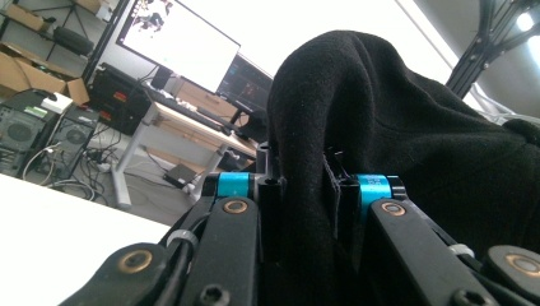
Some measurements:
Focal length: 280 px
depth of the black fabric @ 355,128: 0.11 m
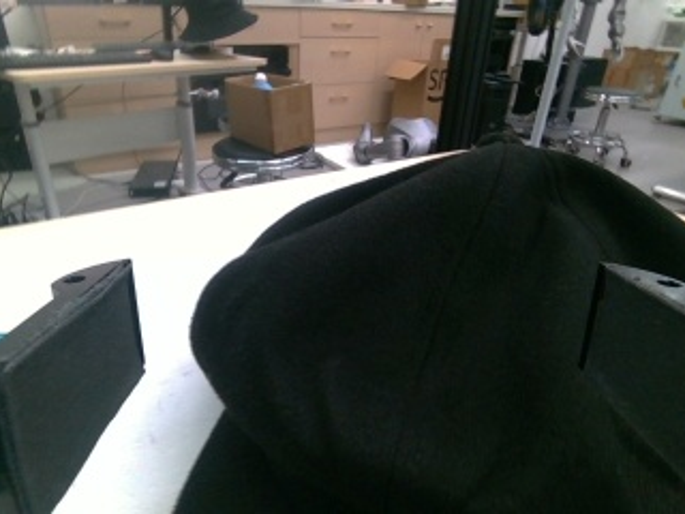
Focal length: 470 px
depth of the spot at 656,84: 4.05 m
